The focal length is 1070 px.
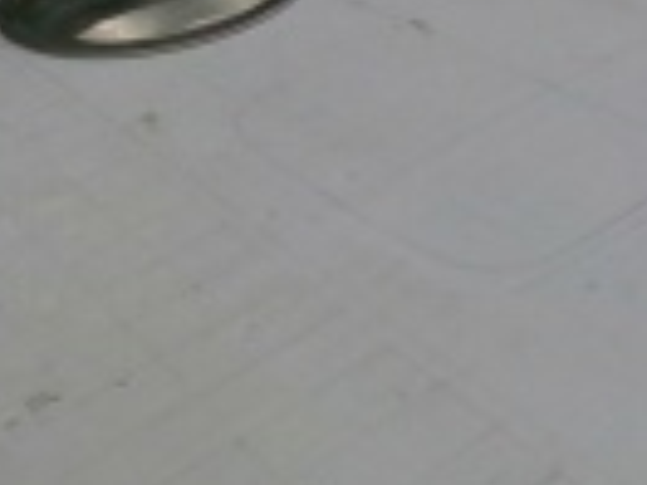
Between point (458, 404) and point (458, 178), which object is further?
point (458, 178)

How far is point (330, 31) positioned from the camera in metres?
0.433

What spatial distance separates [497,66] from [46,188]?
167 millimetres

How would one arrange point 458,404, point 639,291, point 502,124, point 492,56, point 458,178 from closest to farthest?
point 458,404 → point 639,291 → point 458,178 → point 502,124 → point 492,56

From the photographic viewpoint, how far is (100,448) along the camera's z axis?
0.255 metres

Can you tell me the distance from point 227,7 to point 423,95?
114 millimetres

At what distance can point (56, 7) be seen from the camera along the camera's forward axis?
1.535 feet

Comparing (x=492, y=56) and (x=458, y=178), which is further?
(x=492, y=56)

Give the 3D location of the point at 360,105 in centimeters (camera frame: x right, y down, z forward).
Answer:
(1.3, -4.9, 37.9)

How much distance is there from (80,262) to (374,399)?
111 millimetres

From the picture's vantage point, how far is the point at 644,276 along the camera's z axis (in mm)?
284

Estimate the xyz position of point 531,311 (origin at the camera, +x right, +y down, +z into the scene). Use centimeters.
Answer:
(5.4, 1.8, 27.8)

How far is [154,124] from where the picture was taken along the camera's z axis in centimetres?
38.6

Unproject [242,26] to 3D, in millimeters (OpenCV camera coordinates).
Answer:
(-34, -90, 442)

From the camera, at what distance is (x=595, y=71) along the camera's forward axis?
38.0 cm

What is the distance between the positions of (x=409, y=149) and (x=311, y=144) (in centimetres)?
3.4

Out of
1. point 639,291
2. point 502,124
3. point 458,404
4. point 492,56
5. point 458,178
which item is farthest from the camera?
point 492,56

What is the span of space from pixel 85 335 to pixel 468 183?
12.4 centimetres

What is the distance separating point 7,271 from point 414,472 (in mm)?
149

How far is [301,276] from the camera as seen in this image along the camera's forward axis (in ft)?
0.987

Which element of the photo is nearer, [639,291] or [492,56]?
[639,291]

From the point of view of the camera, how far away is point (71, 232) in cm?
33.5

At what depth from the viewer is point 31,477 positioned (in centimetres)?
25.0
